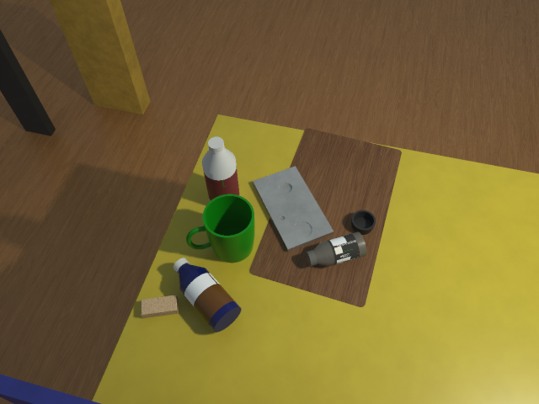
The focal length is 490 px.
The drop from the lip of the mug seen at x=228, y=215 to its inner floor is 4.3 inches.
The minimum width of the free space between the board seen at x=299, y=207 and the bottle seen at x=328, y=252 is 0.9 inches.
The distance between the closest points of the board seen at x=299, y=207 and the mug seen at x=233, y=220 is 2.1 inches.
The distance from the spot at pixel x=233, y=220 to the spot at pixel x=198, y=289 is 7.2 inches.
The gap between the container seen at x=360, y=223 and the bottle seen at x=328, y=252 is 0.6 inches.
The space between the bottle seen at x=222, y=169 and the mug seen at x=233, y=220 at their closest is 1.5 inches.
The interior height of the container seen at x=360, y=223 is 0.8 inches.
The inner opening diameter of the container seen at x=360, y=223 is 1.6 inches.
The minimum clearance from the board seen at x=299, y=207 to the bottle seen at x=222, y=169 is 1.5 inches.
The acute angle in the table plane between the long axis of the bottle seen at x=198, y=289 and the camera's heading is 40 degrees.
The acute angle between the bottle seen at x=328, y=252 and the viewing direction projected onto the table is 74 degrees.
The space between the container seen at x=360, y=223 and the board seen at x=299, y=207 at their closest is 1.6 inches.
